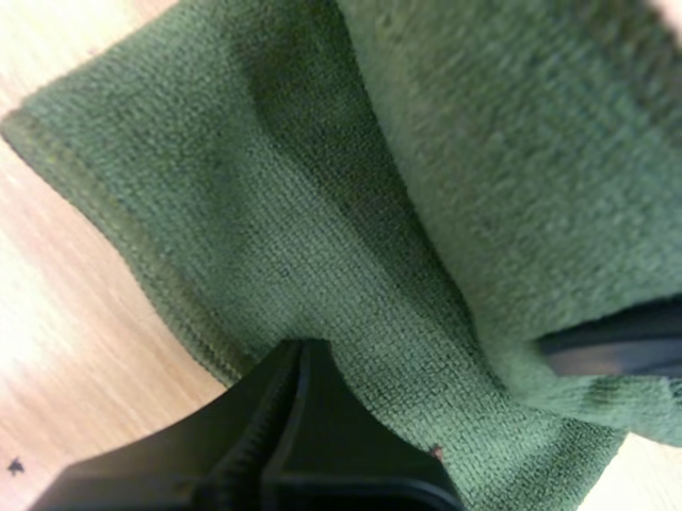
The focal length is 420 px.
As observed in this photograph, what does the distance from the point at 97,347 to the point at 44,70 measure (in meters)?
0.07

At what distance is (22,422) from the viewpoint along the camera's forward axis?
3.68 inches

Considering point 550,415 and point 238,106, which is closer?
point 238,106

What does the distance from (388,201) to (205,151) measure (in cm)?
5.2

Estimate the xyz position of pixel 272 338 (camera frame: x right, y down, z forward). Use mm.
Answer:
(-21, 23, 114)

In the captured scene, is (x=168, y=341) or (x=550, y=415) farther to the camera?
(x=550, y=415)

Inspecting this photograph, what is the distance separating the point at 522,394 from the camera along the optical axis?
13.0 cm

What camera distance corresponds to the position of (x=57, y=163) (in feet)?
0.31

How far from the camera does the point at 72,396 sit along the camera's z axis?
0.10m

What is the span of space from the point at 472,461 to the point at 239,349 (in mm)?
83

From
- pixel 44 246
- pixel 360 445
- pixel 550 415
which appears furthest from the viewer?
pixel 550 415

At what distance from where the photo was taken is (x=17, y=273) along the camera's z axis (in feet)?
0.31

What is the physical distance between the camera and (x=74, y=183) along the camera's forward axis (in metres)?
0.10

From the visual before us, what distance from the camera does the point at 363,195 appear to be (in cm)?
12.0

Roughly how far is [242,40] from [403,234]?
0.07m

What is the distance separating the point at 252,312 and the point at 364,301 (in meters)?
0.03

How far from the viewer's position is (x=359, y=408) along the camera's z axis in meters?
0.08

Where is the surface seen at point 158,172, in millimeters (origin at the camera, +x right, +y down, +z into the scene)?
(-47, -20, 101)

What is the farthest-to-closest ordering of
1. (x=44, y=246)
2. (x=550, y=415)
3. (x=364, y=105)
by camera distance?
(x=550, y=415)
(x=364, y=105)
(x=44, y=246)

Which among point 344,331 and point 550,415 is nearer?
point 344,331

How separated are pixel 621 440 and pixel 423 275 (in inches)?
4.28

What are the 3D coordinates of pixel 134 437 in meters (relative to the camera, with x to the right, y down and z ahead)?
(-0.053, 0.046, 0.103)

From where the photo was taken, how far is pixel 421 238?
12.5 centimetres
